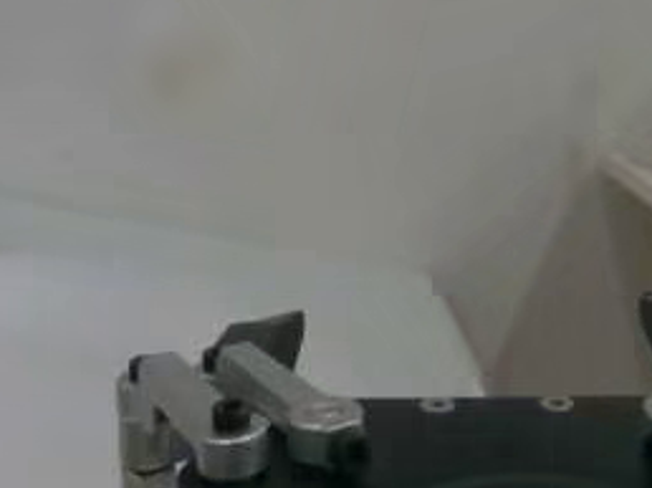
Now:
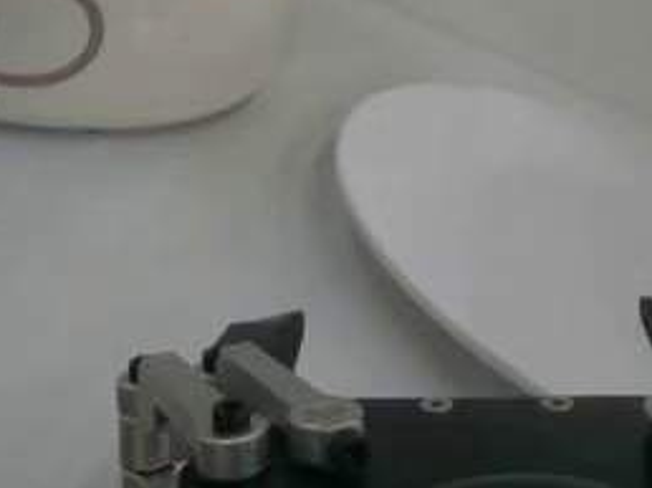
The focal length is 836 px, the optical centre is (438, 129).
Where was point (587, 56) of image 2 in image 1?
[126, 182]
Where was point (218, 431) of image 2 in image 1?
on the gripper
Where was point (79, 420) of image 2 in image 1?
out of view
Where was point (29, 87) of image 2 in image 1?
out of view
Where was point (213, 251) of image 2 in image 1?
out of view
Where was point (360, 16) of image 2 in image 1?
out of view
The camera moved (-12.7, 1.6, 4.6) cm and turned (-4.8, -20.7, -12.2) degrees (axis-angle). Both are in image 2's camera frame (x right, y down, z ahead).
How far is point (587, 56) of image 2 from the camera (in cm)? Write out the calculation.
Match in image 1: (126, 182)
Lens distortion: small
Corrected for the turn = (126, 182) rotated by (4.8, 20.7, 12.2) degrees = (443, 79)
Shift in x = 443 − 587 = -144 px
Pixels from centre = 443 − 438 = 5 px
Depth = (focal length × move right − pixels from centre × move ahead) ÷ shift = (836 × (-12.7) − 5 × 4.6) ÷ (-144) = (-10617.2 − 23) ÷ (-144) = -10640.2 ÷ (-144) = 73.9 cm
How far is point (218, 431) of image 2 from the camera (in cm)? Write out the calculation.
Match in image 1: it moves with the camera, so can't triangulate
Depth by eye ≈ 14.8 cm
